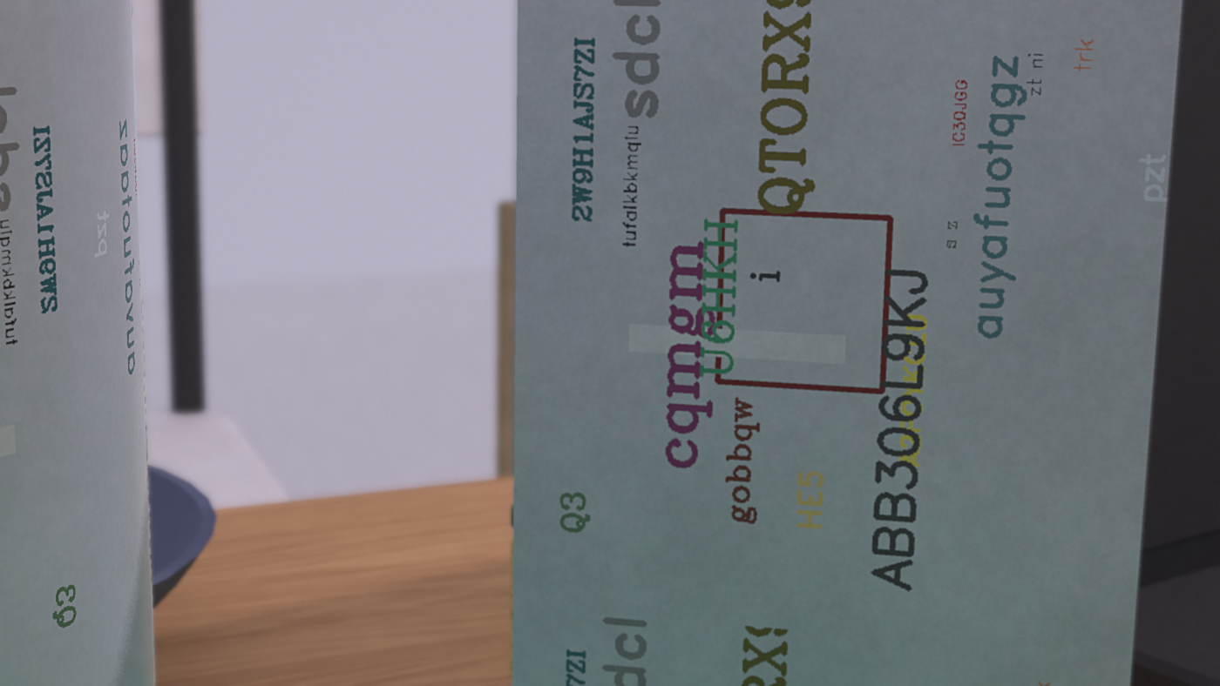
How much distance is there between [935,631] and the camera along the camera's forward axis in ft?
0.96

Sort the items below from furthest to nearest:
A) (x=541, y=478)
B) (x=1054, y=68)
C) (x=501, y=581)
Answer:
(x=501, y=581)
(x=541, y=478)
(x=1054, y=68)

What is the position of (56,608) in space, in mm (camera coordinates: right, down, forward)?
(-63, 30, 216)

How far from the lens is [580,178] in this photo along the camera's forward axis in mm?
290

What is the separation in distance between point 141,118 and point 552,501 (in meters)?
1.25

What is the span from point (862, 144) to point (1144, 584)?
18.9 cm

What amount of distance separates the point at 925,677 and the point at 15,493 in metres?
0.15

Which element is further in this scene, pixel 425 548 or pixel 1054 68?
pixel 425 548

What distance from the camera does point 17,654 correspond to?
0.21 meters

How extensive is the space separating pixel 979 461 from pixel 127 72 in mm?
138

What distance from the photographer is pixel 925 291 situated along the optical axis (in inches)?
11.15

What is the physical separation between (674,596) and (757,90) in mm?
81

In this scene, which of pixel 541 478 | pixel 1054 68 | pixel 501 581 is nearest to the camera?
pixel 1054 68

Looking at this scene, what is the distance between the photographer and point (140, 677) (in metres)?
0.24

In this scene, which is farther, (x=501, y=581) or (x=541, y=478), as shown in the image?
(x=501, y=581)

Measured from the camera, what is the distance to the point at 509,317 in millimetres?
2064

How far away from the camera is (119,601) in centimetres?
22.9

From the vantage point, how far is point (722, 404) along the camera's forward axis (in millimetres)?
293

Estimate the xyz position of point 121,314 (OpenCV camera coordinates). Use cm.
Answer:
(-5.8, -0.3, 22.5)

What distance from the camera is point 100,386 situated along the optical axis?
8.68 inches

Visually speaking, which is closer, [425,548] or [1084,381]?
[1084,381]

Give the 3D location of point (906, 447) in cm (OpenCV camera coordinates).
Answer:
(4.5, 1.6, 28.8)

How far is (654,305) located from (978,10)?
0.07 metres
